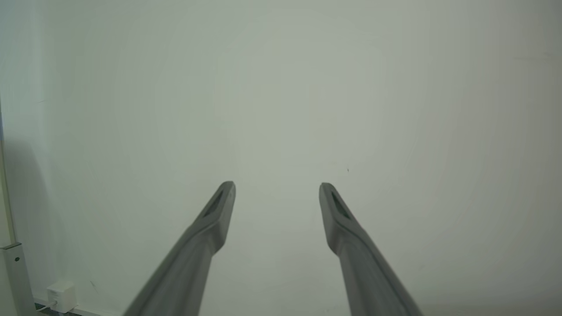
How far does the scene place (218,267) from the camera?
645mm

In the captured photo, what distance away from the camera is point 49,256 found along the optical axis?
31.07 inches

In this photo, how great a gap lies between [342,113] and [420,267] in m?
0.442

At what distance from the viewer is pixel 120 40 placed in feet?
2.018

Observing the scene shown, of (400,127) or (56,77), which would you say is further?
(56,77)

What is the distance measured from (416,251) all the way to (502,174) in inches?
10.62

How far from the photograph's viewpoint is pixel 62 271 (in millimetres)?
784

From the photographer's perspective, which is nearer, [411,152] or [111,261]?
[411,152]

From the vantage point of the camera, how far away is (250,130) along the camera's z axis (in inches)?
22.65

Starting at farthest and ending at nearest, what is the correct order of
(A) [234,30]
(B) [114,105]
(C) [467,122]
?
1. (B) [114,105]
2. (A) [234,30]
3. (C) [467,122]

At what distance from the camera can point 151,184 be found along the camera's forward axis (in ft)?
2.151

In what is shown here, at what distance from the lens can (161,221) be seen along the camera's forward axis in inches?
26.20

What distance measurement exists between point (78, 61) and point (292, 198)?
809 mm

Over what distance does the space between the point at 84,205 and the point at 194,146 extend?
1.581ft

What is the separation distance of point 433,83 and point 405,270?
46.5cm

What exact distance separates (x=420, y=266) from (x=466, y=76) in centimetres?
46.8

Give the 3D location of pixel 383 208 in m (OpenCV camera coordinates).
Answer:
(0.268, 0.082, 0.531)

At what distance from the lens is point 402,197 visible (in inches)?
20.40

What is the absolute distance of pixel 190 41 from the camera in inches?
22.63

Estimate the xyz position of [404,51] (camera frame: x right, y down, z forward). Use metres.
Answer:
(0.294, -0.290, 0.475)

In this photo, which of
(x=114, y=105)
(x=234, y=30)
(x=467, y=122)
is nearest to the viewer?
(x=467, y=122)

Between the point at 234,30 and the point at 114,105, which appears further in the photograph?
the point at 114,105

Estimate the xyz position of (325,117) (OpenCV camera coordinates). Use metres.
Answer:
(0.119, -0.148, 0.532)
